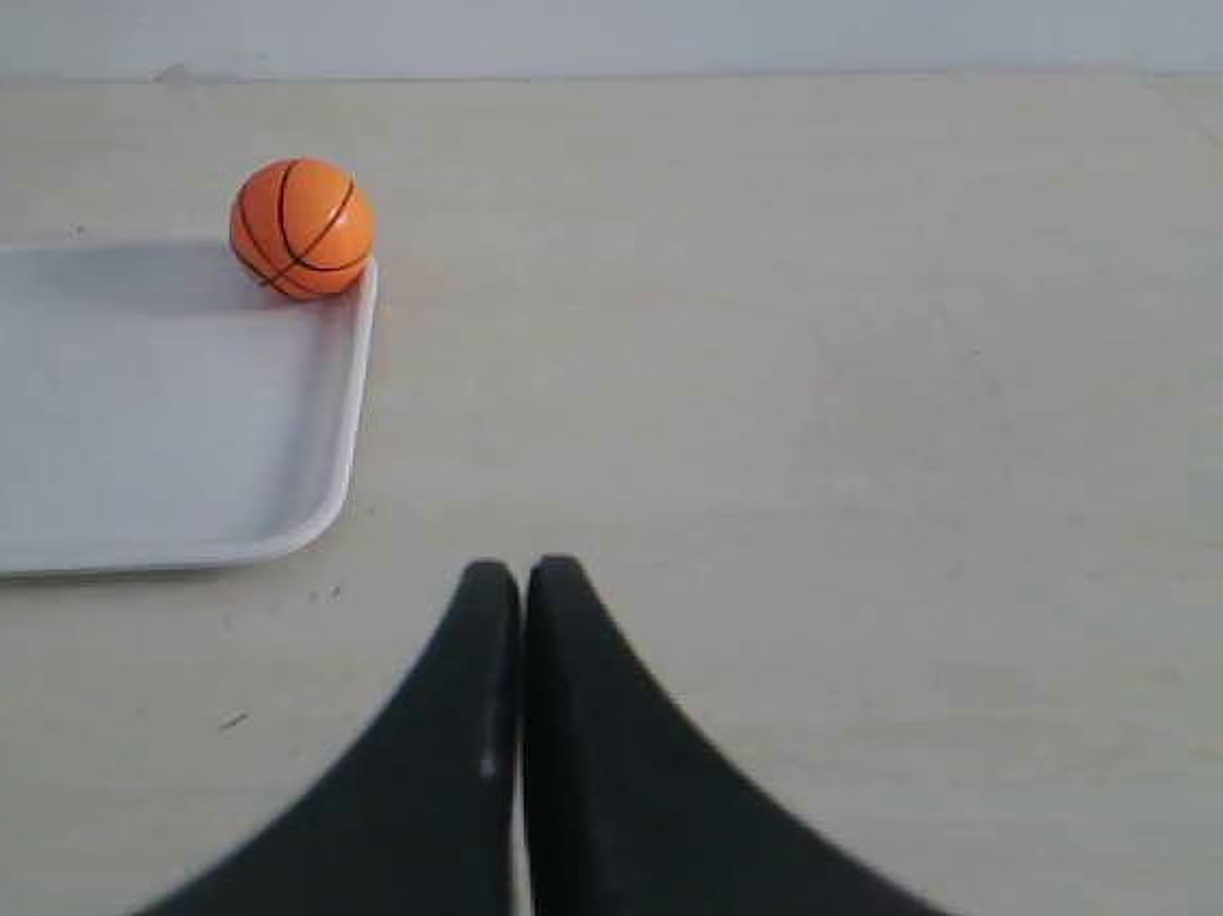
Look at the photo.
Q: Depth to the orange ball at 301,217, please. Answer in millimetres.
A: around 423 mm
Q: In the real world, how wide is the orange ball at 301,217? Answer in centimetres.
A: around 5.6 cm
